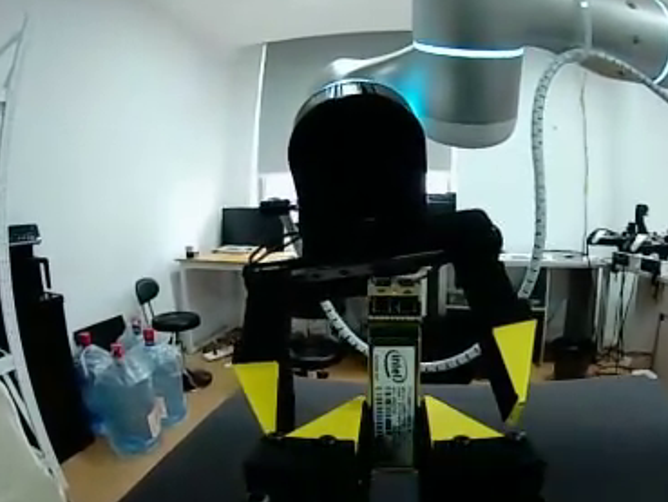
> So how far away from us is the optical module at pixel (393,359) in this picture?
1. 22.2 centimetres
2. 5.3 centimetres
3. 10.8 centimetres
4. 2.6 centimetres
3.
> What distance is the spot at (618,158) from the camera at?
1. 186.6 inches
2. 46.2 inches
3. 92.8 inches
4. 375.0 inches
3.
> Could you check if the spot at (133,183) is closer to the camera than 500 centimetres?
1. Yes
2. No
1.
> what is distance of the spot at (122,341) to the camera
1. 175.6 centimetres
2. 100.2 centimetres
1.
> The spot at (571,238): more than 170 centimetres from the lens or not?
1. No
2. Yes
2.
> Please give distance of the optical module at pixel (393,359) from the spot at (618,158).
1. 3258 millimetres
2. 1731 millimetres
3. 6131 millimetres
1.
